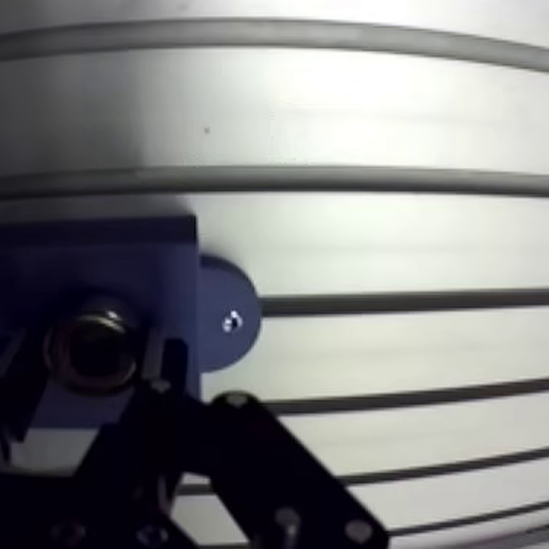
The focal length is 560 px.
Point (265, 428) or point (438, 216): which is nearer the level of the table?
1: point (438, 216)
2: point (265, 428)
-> 1
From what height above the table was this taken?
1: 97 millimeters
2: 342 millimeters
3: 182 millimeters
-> 3
